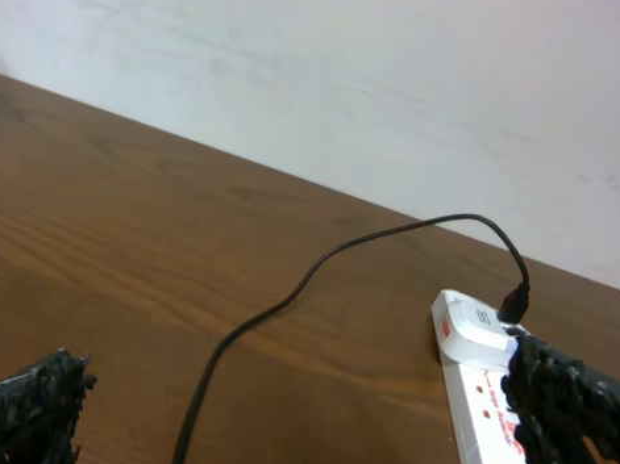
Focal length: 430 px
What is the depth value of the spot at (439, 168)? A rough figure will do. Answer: The spot at (439, 168) sits about 60 centimeters away.
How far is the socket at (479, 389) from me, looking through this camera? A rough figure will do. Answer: Roughly 32 centimeters from the viewpoint.
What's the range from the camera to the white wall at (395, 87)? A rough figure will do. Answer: About 55 centimeters.
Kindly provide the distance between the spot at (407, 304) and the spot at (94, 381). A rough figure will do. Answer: Somewhere around 29 centimeters.
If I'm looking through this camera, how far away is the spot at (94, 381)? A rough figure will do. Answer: It's roughly 25 centimeters from the lens.
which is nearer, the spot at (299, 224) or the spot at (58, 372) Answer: the spot at (58, 372)
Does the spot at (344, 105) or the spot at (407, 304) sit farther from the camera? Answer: I'd go with the spot at (344, 105).
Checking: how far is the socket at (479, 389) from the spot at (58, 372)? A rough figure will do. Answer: ~31 centimeters
